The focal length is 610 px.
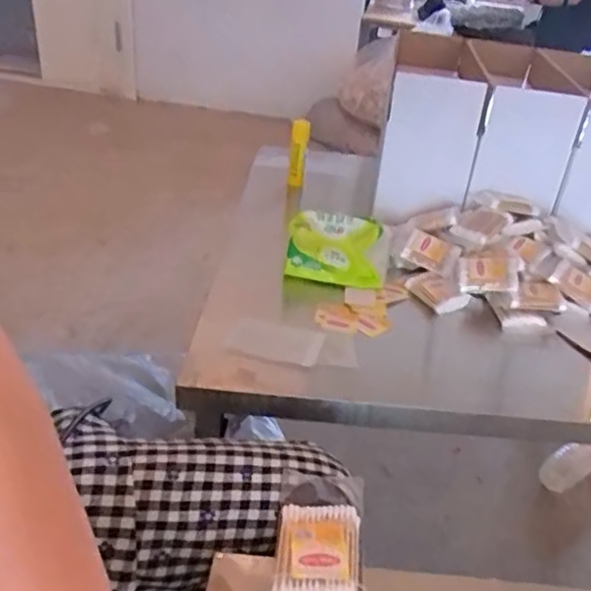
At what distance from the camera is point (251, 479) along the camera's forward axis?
0.471 meters

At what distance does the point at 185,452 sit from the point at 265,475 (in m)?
0.065

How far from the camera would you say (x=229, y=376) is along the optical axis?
0.615 metres

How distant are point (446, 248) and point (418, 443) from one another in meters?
0.546

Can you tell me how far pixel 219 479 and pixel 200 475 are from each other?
0.57 inches

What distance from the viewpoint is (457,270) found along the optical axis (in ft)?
2.630

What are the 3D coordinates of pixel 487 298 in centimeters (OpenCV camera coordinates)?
(25.9, 0.4, 80.3)

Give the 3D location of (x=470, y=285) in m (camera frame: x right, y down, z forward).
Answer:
(0.225, -0.013, 0.771)

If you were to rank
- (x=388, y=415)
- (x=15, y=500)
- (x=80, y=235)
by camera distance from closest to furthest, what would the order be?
(x=15, y=500)
(x=388, y=415)
(x=80, y=235)

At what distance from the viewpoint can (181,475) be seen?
1.481 feet

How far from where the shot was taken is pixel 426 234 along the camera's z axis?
0.831m

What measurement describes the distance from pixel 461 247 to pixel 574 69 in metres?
0.446

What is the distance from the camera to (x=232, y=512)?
1.489 ft

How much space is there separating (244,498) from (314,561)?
7.4 centimetres

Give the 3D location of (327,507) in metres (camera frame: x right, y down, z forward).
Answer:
(0.024, 0.160, 0.454)

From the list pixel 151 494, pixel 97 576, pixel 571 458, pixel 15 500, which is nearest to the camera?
pixel 15 500

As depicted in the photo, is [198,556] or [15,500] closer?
[15,500]

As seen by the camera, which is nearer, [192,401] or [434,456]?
[192,401]

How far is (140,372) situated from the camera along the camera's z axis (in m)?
1.019

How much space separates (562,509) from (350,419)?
2.413ft

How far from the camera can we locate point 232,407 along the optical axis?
2.060 feet

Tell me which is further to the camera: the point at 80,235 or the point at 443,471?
the point at 80,235

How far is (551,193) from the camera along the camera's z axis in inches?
36.49
